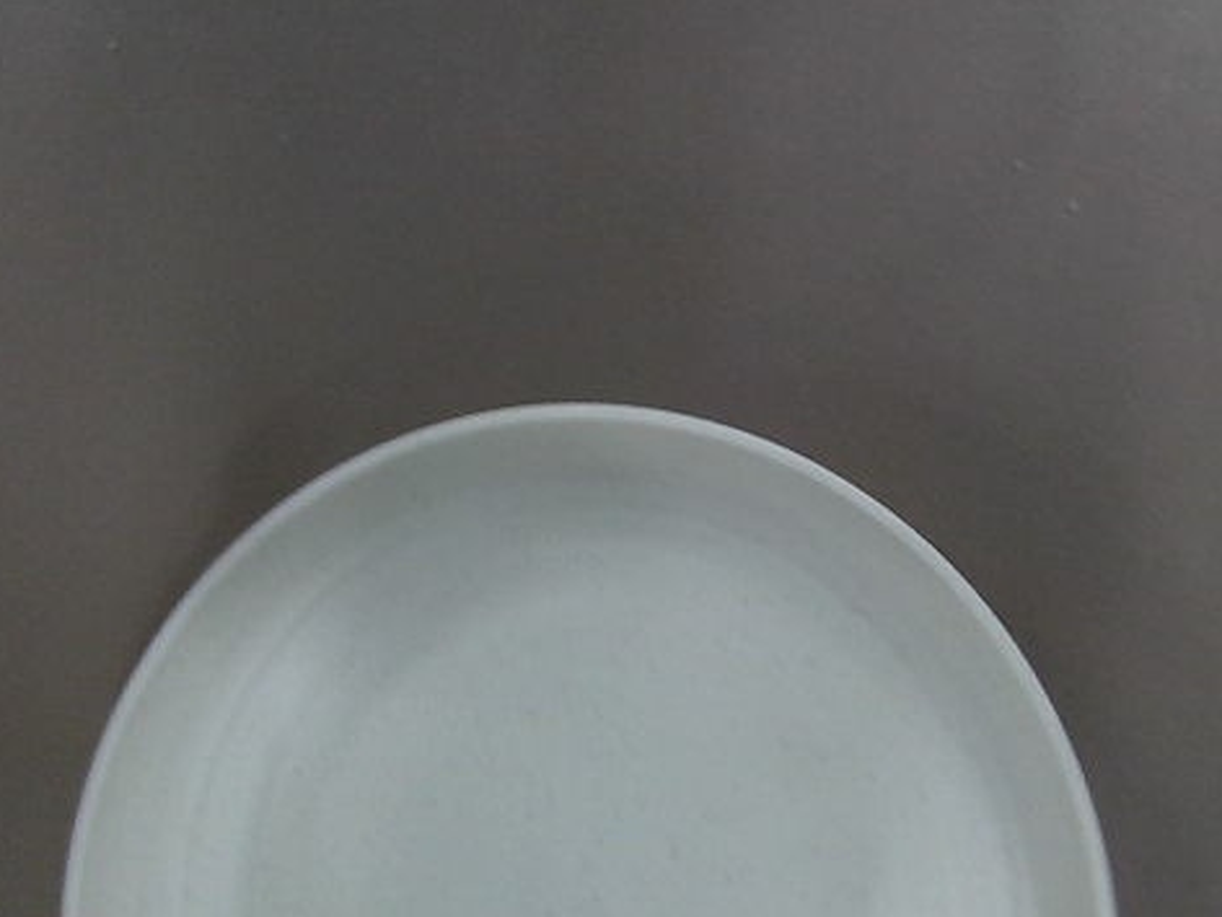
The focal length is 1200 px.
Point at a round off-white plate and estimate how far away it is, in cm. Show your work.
Location: (581, 731)
Edges: (107, 736), (1062, 736)
Size in pixels = 1062 - 107 = 955 px
True size ~ 18.6 cm
Depth = focal length * true size / size in pixels = 1200 * 18.6 / 955 = 23.4 cm
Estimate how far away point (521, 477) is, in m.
0.247
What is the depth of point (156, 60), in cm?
28.5
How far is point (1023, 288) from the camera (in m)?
0.260
